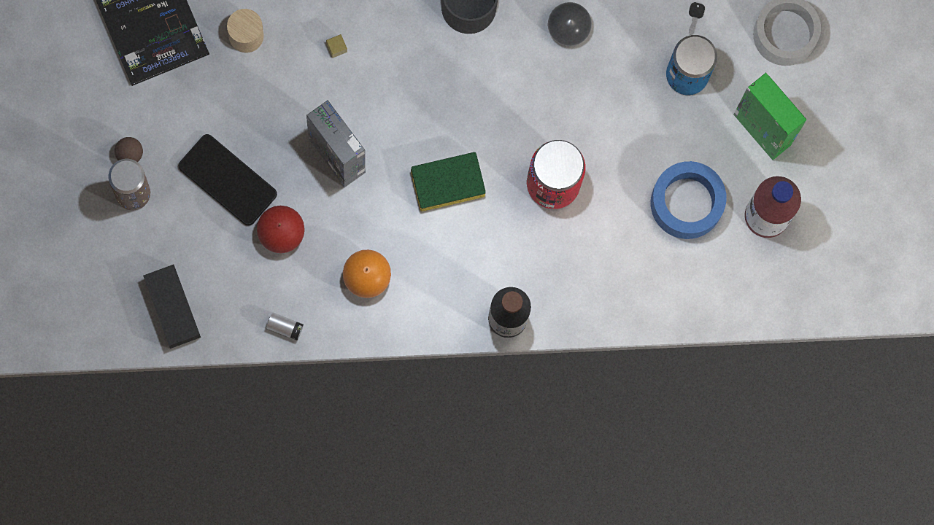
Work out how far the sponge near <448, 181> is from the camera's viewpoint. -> 4.76 m, roughly.
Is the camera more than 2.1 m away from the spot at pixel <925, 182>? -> yes
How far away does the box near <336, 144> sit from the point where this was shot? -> The box near <336, 144> sits about 4.62 m away.
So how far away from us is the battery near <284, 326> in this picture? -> That's 4.72 m.
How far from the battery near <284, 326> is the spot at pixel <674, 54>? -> Somewhere around 0.71 m.
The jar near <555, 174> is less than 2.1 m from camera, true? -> no
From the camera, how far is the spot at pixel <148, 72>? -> About 4.79 m.
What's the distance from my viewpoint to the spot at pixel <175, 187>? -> About 4.78 m.
